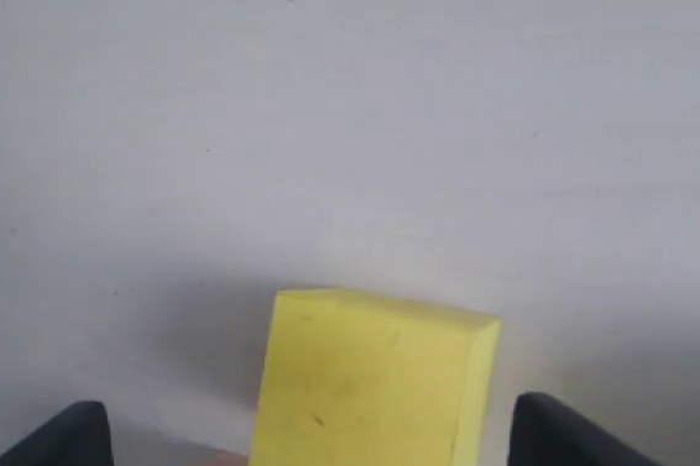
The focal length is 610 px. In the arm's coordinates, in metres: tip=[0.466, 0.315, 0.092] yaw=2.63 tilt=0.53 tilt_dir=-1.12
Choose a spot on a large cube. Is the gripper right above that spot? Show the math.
Large cube: pixel (375, 386)
Where the gripper would land: (388, 385)
Gap right in the picture ≈ -0.004 m
Gap up in the picture ≈ -0.001 m
Picture right, in the arm's axes = (cos(yaw), sin(yaw)) = (cos(2.63), sin(2.63)) = (-0.872, 0.490)
Picture up, in the arm's axes = (-sin(yaw), cos(yaw)) = (-0.490, -0.872)
Move = gap right × picture right + gap up × picture up = -0.004 × (-0.872, 0.490) + (-0.001) × (-0.490, -0.872) = (0.004, -0.001) m
Goal = tip + move = (0.466, 0.315) + (0.004, -0.001) = (0.470, 0.314) m
Distance to move = √(0.004² + (-0.001)²) = 0.004 m
Lined up (within 0.02 m)? 0.004 < 0.02, so yes
